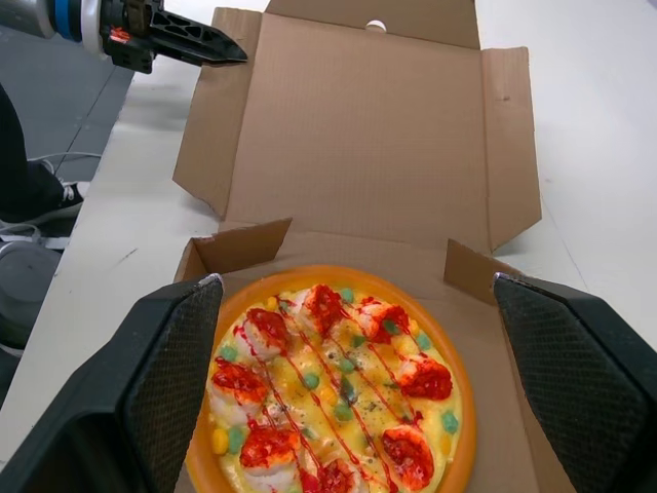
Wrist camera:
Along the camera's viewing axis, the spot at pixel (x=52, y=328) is 0.253 meters out.
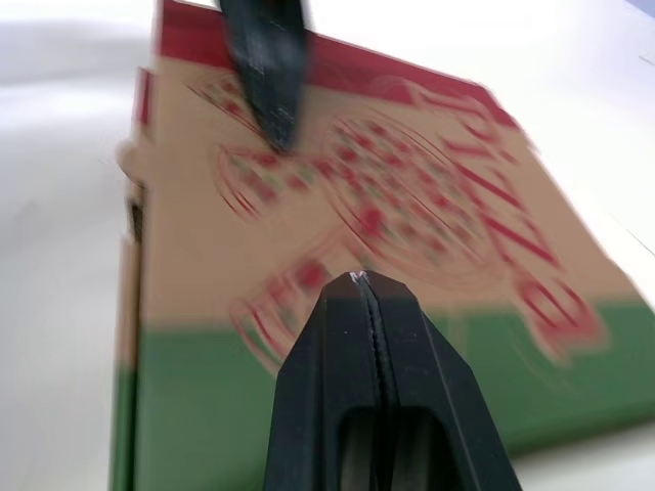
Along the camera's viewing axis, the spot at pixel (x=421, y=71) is 0.243 meters out.
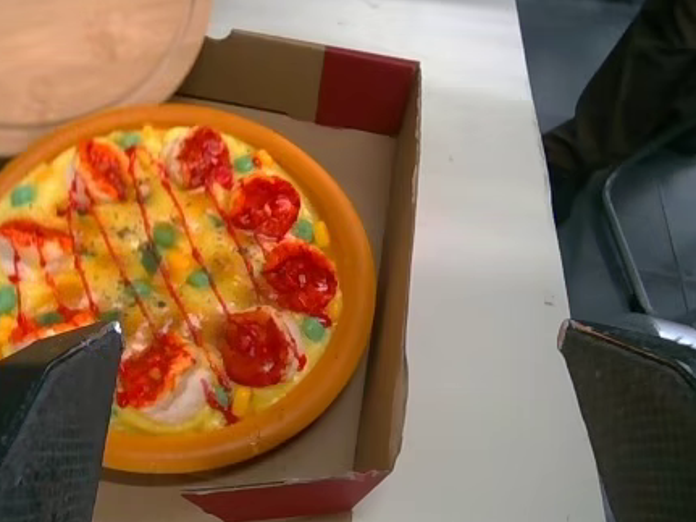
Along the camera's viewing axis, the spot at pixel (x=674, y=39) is 1.097 meters out.
